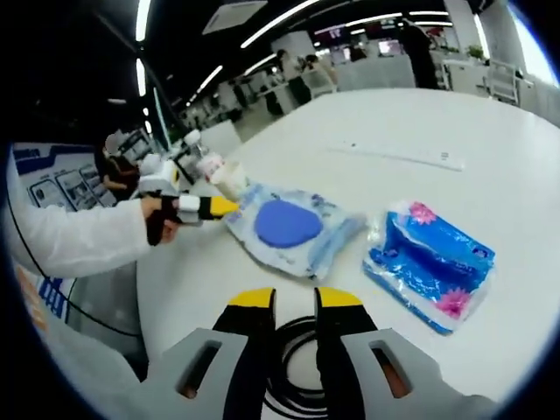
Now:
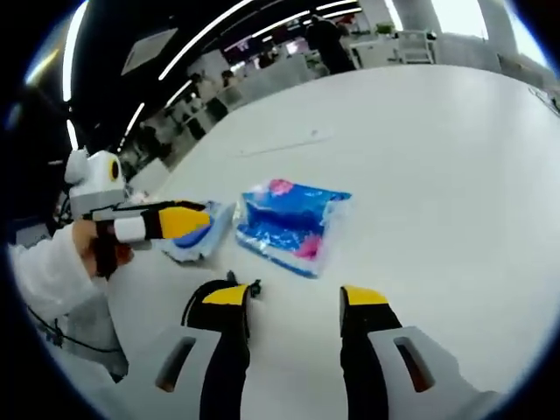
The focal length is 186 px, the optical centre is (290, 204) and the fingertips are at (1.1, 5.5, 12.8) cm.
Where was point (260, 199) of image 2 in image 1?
[402, 223]
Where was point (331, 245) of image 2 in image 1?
[474, 306]
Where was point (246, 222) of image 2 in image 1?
[380, 248]
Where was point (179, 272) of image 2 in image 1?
[258, 277]
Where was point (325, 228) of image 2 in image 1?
[476, 287]
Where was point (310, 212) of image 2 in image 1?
[473, 268]
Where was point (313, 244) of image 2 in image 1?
[457, 299]
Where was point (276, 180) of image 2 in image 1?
[418, 204]
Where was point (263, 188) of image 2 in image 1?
[405, 209]
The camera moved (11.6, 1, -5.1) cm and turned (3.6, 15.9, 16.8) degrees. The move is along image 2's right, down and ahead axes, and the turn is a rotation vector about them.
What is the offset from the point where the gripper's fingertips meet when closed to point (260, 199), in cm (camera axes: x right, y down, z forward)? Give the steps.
Match in image 1: (402, 223)
Lens distortion: too large to triangulate
Estimated depth ≈ 24.3 cm
Right of the camera = (x − centre x) × depth / focal length = (260 − 290) × 24.3 / 186 = -3.9 cm
Down from the camera = (y − centre y) × depth / focal length = (199 − 204) × 24.3 / 186 = -0.7 cm
From the fingertips = (right, down, depth) − fingertips = (-3.9, -0.7, 24.3) − (1.1, 5.5, 12.8) = (-5.0, -6.2, 11.5) cm
Between the fingers? no
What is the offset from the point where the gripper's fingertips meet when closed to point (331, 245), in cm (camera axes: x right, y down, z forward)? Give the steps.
Match in image 1: (474, 306)
Lens distortion: too large to triangulate
Estimated depth ≈ 18.5 cm
Right of the camera ≈ 4.2 cm
Down from the camera ≈ 4.3 cm
From the fingertips = (right, down, depth) − fingertips = (4.2, 4.3, 18.5) − (1.1, 5.5, 12.8) = (3.1, -1.2, 5.7) cm
Between the fingers? no
